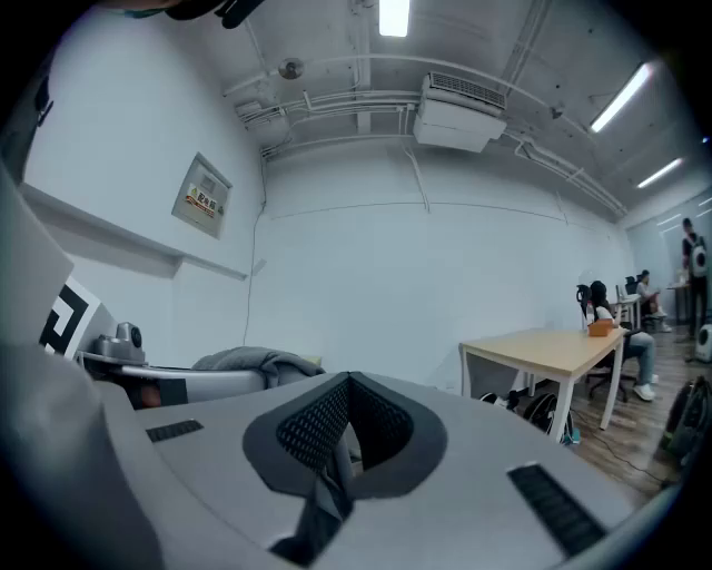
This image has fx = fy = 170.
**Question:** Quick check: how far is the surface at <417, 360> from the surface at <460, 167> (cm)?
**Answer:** About 203.1 cm.

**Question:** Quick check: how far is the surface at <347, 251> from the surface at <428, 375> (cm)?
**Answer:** About 122.1 cm.

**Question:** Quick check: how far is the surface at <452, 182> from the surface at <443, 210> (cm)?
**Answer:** About 41.8 cm.

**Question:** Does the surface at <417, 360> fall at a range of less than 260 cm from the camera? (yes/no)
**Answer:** Yes.

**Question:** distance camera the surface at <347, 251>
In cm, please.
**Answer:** About 138.3 cm.

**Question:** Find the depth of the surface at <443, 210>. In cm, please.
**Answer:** About 138.9 cm.

